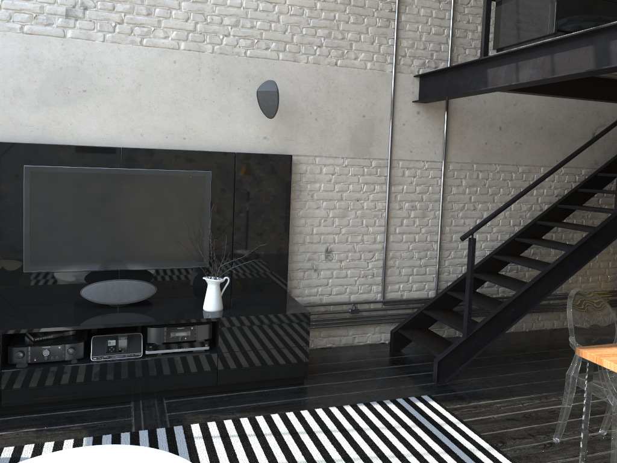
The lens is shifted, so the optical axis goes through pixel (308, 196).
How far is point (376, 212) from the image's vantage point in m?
4.89

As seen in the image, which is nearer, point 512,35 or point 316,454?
point 316,454

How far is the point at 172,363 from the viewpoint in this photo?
367cm

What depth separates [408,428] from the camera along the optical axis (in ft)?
11.1

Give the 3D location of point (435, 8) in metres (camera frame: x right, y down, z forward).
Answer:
(1.17, -1.74, 4.93)

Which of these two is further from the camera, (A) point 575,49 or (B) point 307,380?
(B) point 307,380

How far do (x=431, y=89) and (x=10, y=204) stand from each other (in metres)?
3.50

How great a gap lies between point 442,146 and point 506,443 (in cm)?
267

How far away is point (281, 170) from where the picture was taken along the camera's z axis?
446cm

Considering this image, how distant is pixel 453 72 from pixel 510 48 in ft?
2.08

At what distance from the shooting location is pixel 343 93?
184 inches

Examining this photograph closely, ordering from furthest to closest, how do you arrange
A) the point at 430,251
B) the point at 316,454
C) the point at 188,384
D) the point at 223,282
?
1. the point at 430,251
2. the point at 223,282
3. the point at 188,384
4. the point at 316,454

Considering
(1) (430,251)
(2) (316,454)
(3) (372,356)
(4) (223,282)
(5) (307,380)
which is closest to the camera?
(2) (316,454)

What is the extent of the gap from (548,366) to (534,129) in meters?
2.30

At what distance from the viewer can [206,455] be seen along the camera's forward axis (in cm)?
299

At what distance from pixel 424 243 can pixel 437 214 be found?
310mm

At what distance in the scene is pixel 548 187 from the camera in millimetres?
5512

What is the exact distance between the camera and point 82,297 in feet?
13.2

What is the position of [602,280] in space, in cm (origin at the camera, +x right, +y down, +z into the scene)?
(323, 92, 586)

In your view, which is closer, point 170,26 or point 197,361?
point 197,361

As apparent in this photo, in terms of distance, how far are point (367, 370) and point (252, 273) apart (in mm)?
1224

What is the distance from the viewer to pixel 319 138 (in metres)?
4.64

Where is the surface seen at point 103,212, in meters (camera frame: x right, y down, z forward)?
(-1.52, 0.12, 3.96)
